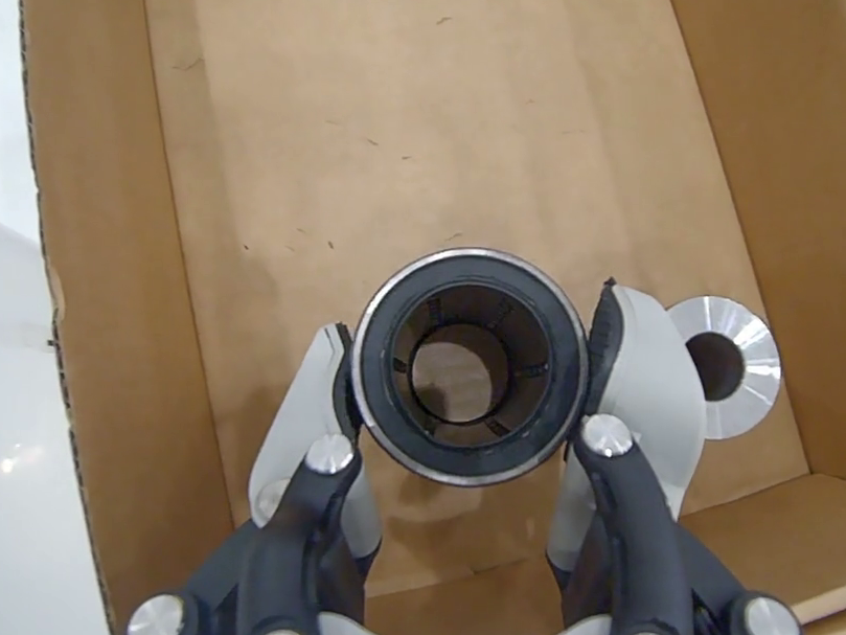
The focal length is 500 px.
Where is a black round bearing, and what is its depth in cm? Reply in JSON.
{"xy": [470, 359], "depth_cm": 17.6}
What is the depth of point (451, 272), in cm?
11.2
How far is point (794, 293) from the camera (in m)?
0.167
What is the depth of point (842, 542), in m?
0.129
